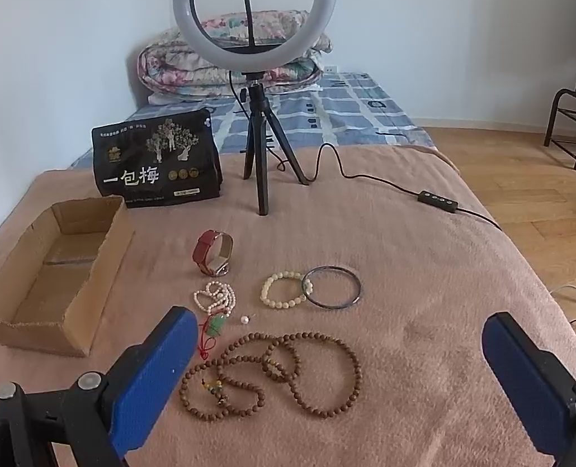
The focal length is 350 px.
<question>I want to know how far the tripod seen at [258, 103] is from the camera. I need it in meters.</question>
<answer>0.520 meters or so.</answer>
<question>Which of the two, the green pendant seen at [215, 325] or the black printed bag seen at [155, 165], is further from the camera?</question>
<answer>I think the black printed bag.</answer>
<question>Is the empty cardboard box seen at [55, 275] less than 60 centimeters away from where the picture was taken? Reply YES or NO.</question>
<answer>YES</answer>
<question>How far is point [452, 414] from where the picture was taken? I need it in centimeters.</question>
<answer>That's 25.7 centimeters.</answer>
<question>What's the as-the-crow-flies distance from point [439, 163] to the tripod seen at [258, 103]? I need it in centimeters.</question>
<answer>Straight line: 40.9 centimeters.</answer>
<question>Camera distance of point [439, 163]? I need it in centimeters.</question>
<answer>It's about 67.5 centimeters away.</answer>
